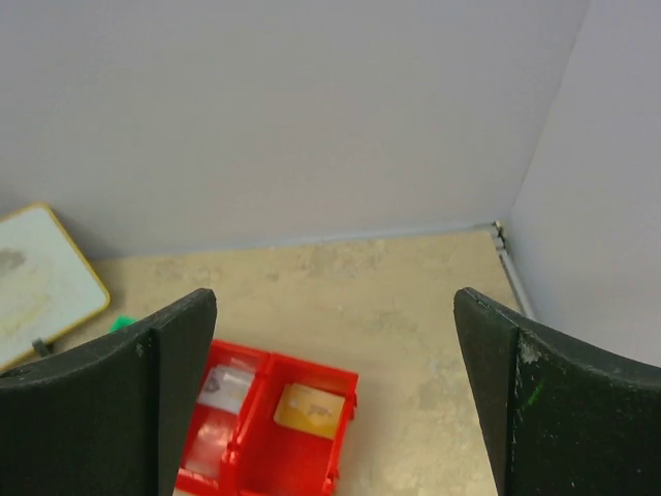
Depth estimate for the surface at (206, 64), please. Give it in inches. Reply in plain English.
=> Maybe 19.6 in.
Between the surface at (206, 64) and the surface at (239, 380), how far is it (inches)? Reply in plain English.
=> Approximately 16.8 in.
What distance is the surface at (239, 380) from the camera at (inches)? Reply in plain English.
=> Looks like 23.1 in.
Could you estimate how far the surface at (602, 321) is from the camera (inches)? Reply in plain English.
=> Looks like 19.1 in.
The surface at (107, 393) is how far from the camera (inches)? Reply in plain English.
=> Maybe 3.2 in.
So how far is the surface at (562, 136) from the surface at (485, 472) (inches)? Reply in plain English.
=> I get 17.6 in.
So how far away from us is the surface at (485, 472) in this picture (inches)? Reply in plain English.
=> Its depth is about 19.8 in.
